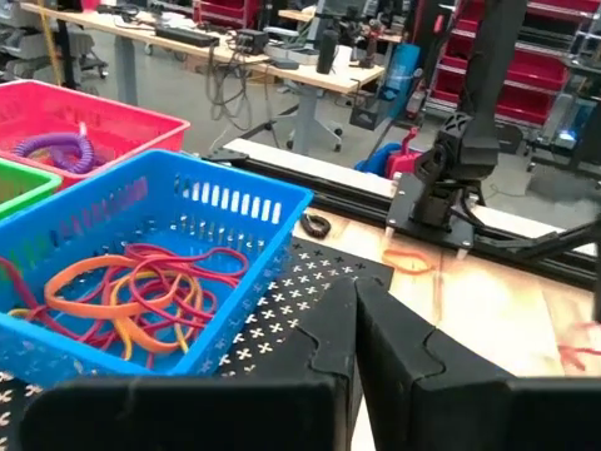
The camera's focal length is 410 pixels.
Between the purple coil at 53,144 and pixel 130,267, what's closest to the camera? pixel 130,267
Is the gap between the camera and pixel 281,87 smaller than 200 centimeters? no
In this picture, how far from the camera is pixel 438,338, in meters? 0.068 meters
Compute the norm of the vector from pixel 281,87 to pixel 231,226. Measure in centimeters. 348.0 centimeters
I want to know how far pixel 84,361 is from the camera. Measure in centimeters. 13.0 centimeters
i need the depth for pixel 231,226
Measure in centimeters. 26.6 centimeters
